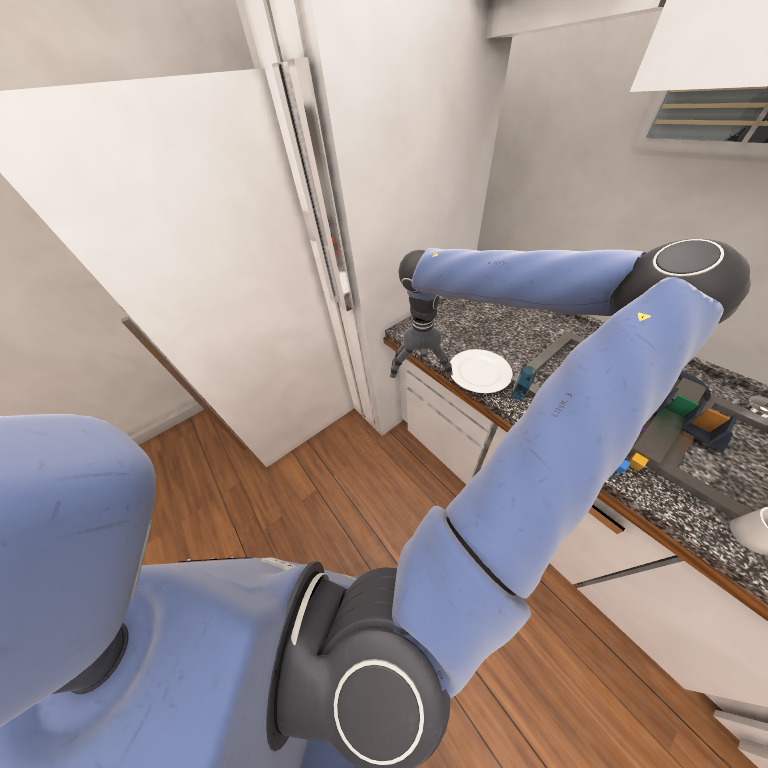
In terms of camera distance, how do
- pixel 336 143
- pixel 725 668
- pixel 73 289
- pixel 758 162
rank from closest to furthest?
pixel 336 143
pixel 725 668
pixel 758 162
pixel 73 289

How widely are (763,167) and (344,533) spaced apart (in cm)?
250.5

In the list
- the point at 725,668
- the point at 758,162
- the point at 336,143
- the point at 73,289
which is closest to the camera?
the point at 336,143

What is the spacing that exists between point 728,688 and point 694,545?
735 millimetres

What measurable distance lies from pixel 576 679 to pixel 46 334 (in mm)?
3230

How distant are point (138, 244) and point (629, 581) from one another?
214.9cm

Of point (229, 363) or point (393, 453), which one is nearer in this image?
point (229, 363)

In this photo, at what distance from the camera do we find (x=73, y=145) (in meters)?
0.749

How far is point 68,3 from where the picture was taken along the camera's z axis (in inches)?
44.25

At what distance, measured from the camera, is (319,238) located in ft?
3.597

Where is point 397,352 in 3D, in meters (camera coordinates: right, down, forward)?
(0.043, -0.100, 0.876)

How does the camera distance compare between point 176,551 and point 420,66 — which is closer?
point 420,66

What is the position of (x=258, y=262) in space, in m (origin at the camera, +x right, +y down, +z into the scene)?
(-0.549, -0.532, 1.204)

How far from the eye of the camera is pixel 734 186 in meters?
1.139

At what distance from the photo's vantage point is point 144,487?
0.548ft

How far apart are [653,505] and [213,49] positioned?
273.2 centimetres

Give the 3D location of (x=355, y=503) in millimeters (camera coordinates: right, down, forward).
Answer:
(-182, 765, 1759)

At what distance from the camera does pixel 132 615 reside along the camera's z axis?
25.0 cm

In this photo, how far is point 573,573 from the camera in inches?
51.51

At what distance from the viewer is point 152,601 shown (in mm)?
253

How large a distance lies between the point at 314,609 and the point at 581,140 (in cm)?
217.6

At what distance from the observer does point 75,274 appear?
154.2 cm
